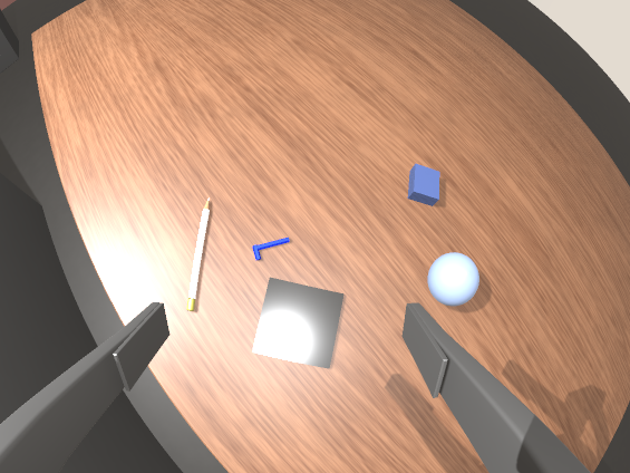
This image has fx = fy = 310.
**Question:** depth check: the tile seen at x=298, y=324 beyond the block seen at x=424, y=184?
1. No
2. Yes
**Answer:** 1.

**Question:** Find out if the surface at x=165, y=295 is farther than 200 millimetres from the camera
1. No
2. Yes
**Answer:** 2.

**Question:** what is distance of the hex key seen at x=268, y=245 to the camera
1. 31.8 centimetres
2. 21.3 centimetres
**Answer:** 1.

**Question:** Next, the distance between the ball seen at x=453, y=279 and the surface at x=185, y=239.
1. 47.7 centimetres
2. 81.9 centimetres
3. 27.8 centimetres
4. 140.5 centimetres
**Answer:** 3.

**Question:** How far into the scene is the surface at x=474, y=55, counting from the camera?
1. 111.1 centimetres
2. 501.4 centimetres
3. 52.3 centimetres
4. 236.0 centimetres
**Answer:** 3.

